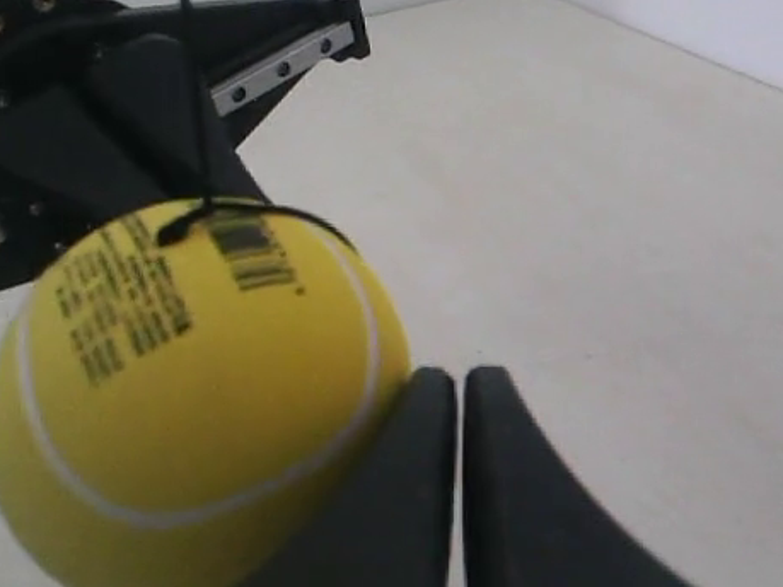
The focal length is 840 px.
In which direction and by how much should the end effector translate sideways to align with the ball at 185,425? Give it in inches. 1.3 inches to the left.
